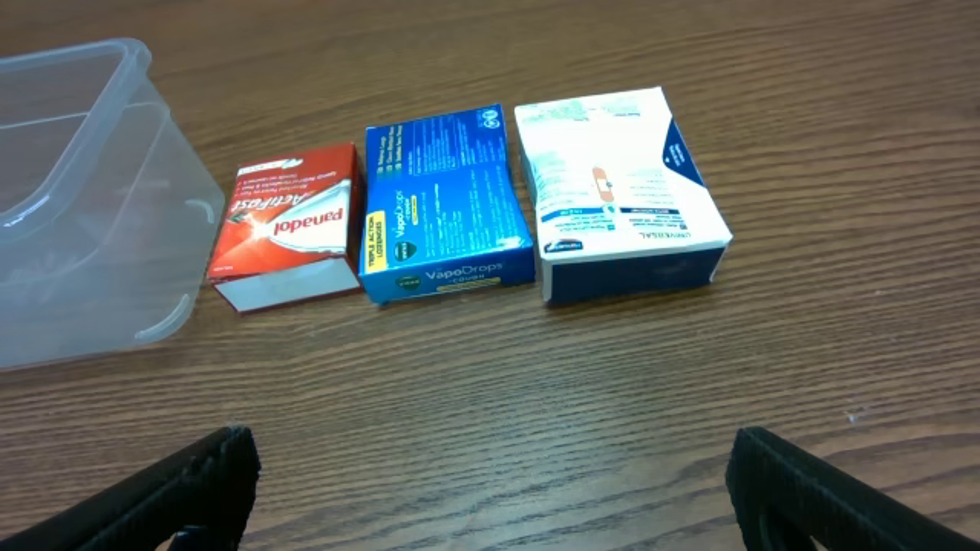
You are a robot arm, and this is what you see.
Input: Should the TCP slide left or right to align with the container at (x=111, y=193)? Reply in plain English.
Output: To reach the container at (x=111, y=193), the hand has to go left.
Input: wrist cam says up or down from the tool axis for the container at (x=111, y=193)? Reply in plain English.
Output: To point right at the container at (x=111, y=193), the image-frame shift for the gripper is up.
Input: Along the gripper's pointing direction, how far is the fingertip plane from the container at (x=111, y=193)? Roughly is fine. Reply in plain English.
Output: Along the tool axis, the container at (x=111, y=193) sits beyond the tool tip by 14 cm.
